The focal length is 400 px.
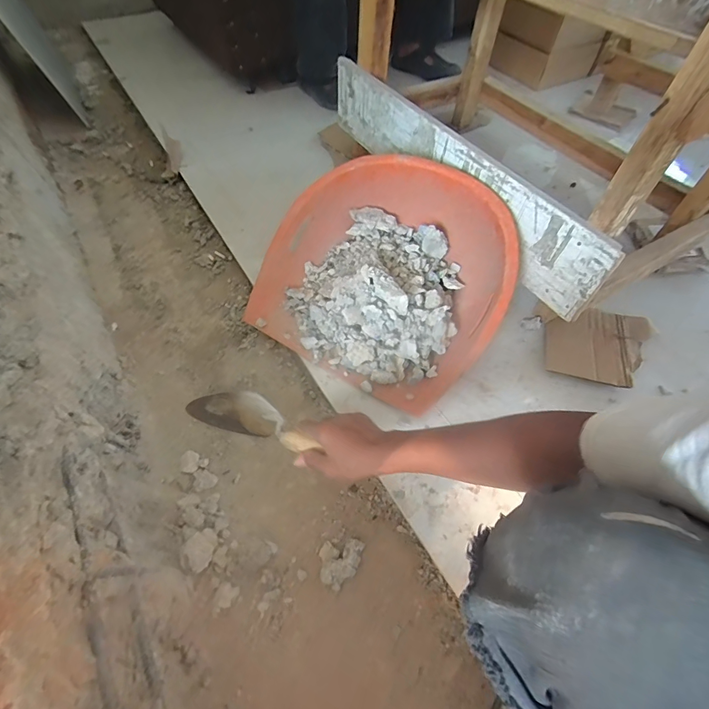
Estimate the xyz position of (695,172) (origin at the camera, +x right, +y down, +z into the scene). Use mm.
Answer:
(908, -484, 1074)

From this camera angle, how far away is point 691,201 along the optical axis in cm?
74.5

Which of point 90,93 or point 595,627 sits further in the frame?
point 90,93

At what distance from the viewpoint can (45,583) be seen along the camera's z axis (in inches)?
13.33

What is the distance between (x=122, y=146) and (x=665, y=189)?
1.354m

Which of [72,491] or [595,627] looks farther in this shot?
[72,491]

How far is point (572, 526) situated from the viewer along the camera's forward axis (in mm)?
217

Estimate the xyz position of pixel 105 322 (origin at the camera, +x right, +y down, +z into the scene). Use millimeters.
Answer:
(-481, -62, 768)

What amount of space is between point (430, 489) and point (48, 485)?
0.468m

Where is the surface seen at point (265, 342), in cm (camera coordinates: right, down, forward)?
(-16.9, -2.2, 75.9)

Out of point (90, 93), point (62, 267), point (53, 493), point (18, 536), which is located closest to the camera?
point (18, 536)

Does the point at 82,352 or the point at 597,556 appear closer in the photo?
the point at 597,556

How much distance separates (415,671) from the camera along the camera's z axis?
19.41 inches

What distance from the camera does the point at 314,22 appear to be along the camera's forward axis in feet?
3.881

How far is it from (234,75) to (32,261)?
102.0cm

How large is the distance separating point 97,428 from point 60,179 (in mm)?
881

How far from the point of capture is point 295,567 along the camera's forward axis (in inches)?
21.74

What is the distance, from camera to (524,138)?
1.113 meters

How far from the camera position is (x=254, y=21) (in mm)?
1152

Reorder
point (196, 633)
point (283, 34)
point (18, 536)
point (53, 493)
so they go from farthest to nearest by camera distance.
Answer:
point (283, 34)
point (196, 633)
point (53, 493)
point (18, 536)

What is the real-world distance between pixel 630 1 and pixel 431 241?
15.49 inches

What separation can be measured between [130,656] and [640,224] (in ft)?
3.999

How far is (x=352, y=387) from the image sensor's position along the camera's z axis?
677 millimetres
